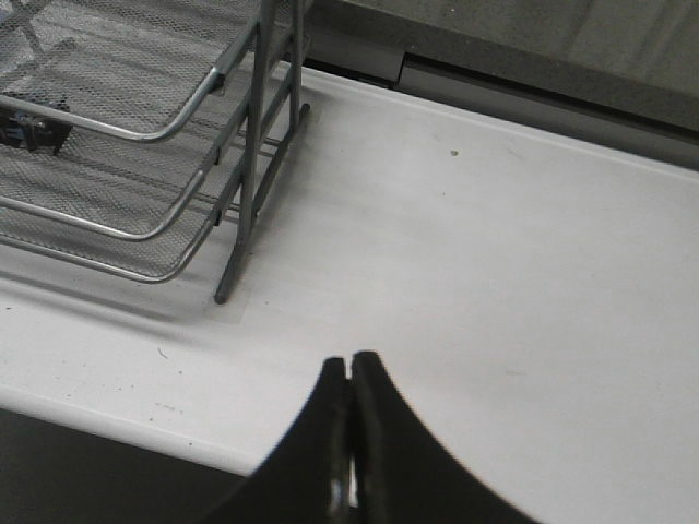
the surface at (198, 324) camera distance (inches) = 16
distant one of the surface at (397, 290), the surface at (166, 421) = surface at (397, 290)
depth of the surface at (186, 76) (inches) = 13
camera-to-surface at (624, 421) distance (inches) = 16
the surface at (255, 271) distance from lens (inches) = 18
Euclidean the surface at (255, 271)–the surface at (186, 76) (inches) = 7
